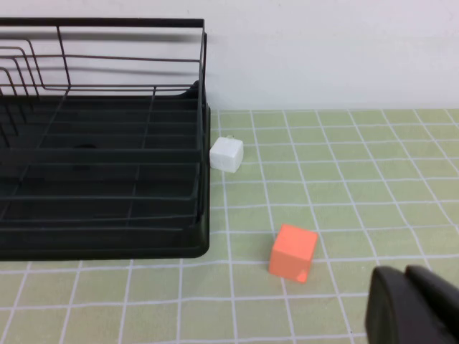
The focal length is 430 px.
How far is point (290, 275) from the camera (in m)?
0.398
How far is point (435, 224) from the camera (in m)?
0.462
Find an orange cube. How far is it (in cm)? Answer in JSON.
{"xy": [293, 252], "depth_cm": 38.6}
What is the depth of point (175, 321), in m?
0.365
